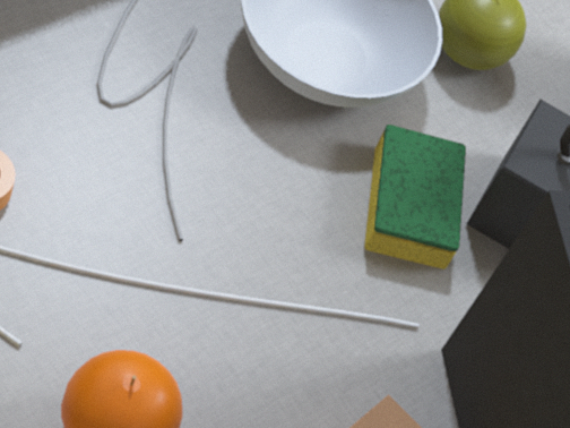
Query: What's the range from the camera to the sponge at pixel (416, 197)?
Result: 1.24 m
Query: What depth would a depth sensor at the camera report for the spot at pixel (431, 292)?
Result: 1.24 m
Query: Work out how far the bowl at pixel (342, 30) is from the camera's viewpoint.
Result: 1.36 m
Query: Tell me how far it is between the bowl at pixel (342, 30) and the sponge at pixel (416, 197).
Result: 0.20 m
